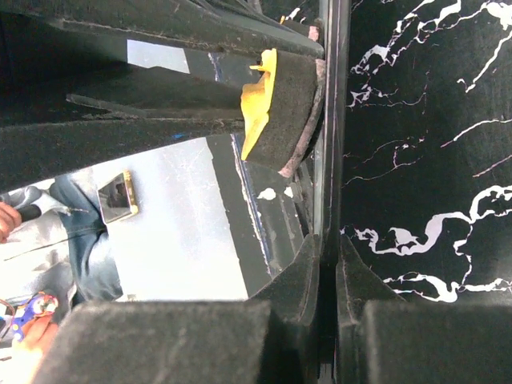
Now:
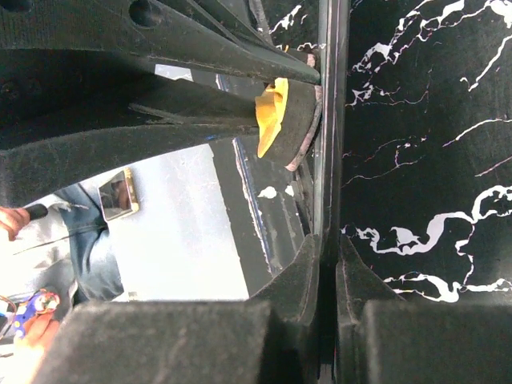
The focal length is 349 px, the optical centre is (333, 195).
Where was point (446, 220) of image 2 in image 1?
[444, 220]
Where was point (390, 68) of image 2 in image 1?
[388, 70]
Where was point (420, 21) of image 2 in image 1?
[417, 23]
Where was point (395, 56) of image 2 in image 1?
[393, 58]
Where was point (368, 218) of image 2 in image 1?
[367, 219]
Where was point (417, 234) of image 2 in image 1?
[416, 234]
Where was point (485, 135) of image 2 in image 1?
[483, 136]
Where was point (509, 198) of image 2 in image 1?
[506, 198]
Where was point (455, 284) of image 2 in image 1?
[454, 284]
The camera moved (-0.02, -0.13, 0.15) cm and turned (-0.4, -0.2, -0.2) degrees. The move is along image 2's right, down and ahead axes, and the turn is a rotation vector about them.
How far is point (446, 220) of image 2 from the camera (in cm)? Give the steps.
Same point in image 1: (444, 220)
Lens distortion: small
With the camera's turn undone = (444, 220) rotated by (0.4, 0.2, 0.2) degrees = (445, 218)
Shift in y = 218 − 220 = -2 px, too small to triangulate
Estimated depth ≈ 24.4 cm
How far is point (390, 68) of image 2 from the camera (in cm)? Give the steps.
Same point in image 1: (388, 70)
Lens distortion: small
With the camera's turn undone = (388, 70) rotated by (0.4, 0.2, 0.2) degrees = (390, 67)
Shift in y = 67 − 68 = -1 px, too small to triangulate
Estimated depth ≈ 25.5 cm
